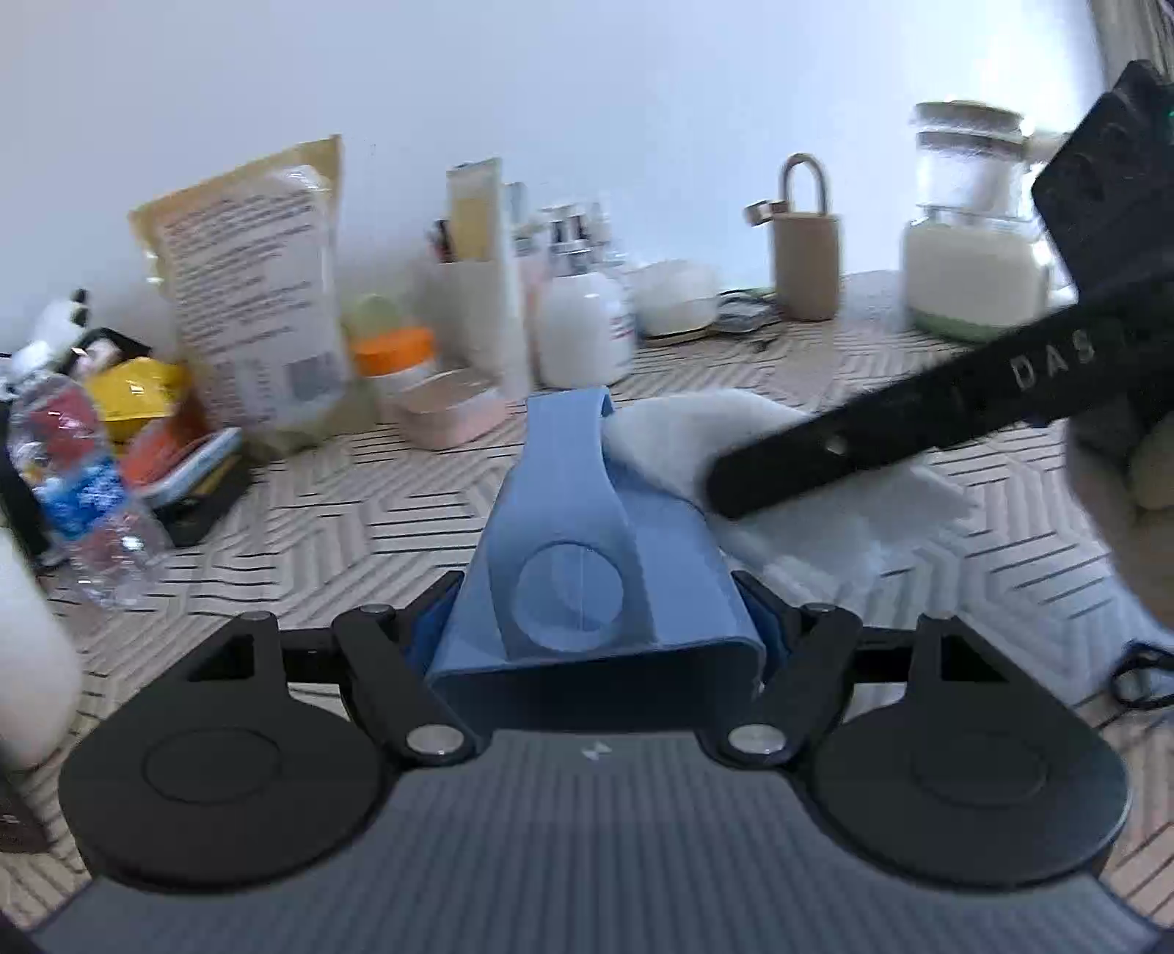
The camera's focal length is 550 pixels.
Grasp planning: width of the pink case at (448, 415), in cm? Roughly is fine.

About 7 cm across.

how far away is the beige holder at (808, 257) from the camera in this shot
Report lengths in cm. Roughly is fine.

Roughly 46 cm from the viewpoint.

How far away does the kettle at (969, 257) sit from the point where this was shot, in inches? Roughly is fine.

Depth: 14 in.

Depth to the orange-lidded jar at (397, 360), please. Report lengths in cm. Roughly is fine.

Close to 38 cm.

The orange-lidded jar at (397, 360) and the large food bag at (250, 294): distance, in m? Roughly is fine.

The distance is about 0.12 m.

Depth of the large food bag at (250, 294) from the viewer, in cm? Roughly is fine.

That's 31 cm.

